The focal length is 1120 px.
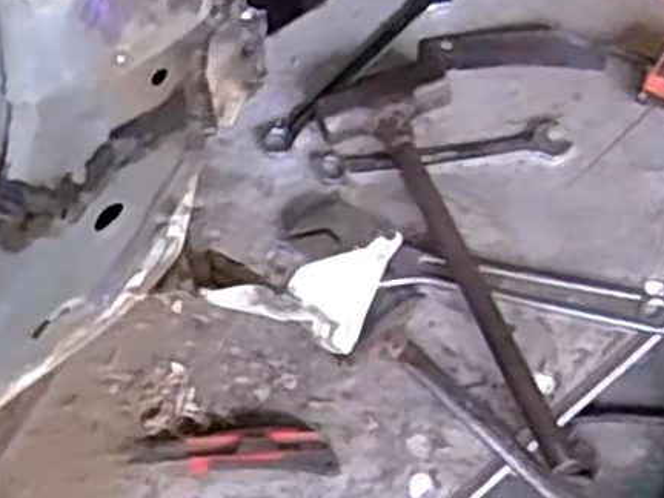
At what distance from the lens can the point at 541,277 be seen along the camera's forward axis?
104.7 centimetres

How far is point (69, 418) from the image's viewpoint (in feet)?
3.30

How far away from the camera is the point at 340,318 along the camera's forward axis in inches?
27.77

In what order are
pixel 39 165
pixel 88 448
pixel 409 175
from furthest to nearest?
pixel 409 175, pixel 88 448, pixel 39 165

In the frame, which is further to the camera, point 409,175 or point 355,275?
point 409,175

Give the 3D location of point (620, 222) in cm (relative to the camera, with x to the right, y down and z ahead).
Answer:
(28.0, -2.6, 108.2)

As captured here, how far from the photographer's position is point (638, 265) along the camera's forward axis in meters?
1.06

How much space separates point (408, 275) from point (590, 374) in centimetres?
19.0

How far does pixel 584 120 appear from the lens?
1139mm

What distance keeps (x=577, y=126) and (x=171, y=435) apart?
50.6cm

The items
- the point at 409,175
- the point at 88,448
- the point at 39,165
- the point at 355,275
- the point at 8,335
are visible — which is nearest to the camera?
the point at 39,165

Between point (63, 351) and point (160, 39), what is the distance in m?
0.25

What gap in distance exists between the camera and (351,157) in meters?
1.12

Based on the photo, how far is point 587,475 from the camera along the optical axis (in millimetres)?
1500

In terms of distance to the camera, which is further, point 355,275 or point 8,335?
point 355,275

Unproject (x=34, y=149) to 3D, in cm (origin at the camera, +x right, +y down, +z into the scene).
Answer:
(-13.1, -4.4, 49.6)

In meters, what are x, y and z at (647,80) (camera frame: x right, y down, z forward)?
(0.317, -0.169, 1.112)

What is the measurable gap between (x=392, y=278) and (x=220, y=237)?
18.4 cm

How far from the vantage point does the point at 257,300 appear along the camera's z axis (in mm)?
675

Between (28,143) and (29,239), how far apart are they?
6.6 centimetres

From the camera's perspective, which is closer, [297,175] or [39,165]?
[39,165]

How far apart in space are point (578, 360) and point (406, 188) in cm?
23.3

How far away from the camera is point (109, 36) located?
1.490ft
